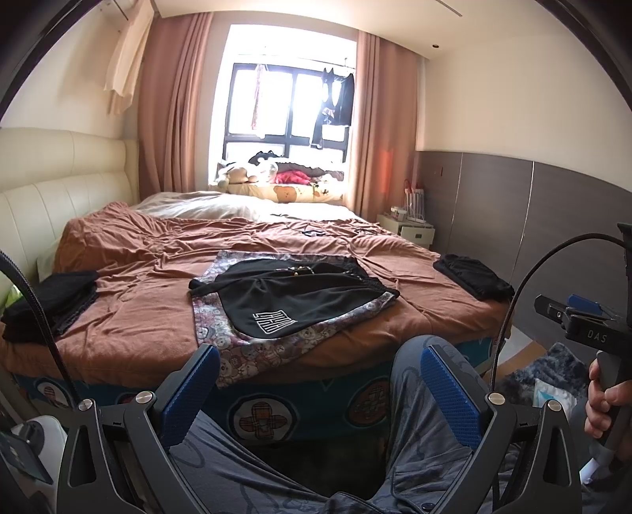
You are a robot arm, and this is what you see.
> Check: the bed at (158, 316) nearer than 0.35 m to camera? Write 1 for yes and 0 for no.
0
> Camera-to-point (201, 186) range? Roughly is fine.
I'd estimate 1.8 m.
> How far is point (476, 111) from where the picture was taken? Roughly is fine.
Maybe 1.3 m.
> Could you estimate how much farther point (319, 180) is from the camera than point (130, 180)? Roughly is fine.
0.7 m behind.
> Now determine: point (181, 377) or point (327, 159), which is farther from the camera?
Point (327, 159), it's more distant.
